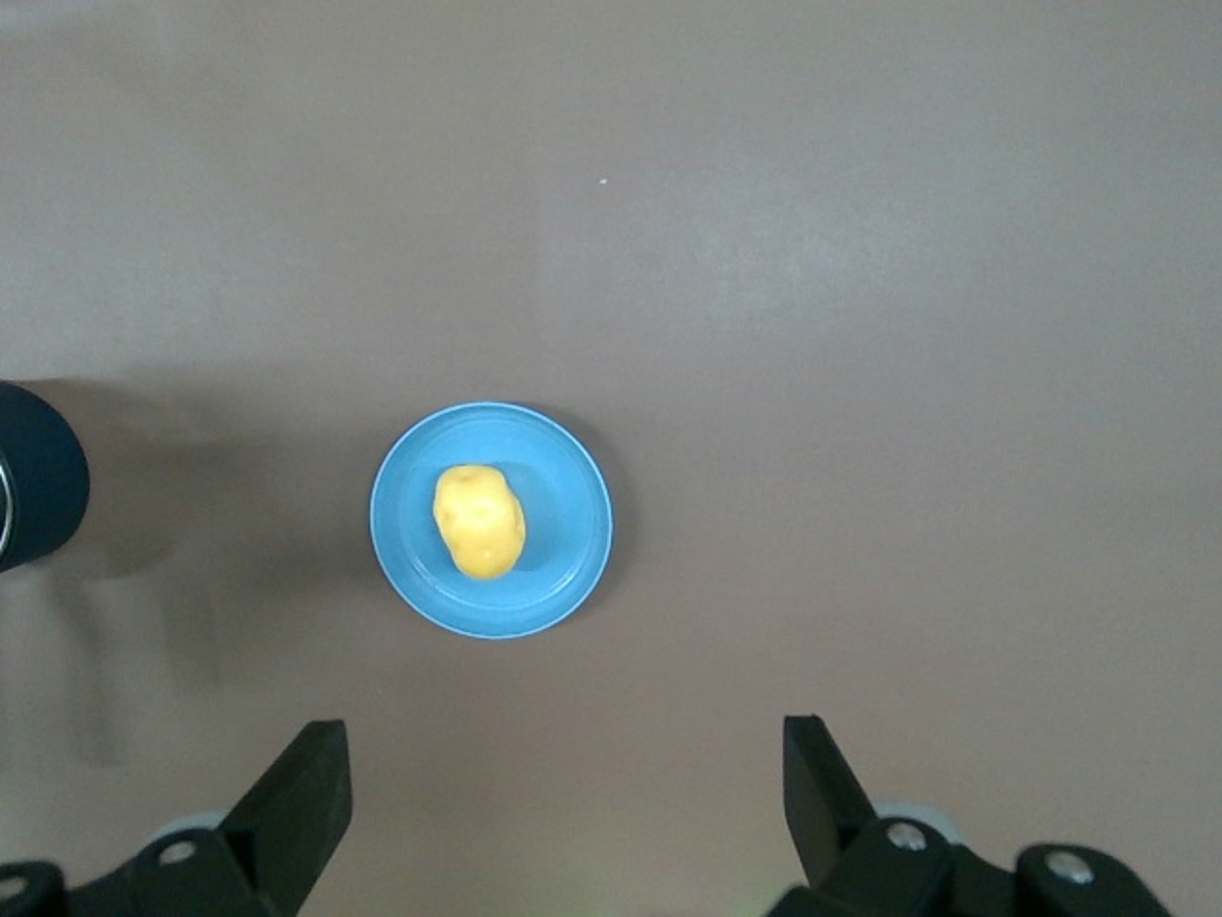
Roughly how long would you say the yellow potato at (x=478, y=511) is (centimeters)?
Roughly 9.1 centimeters.
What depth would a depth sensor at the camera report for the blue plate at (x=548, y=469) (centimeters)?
Approximately 59.8 centimeters.
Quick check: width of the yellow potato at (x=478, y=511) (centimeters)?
6.4 centimeters or so.
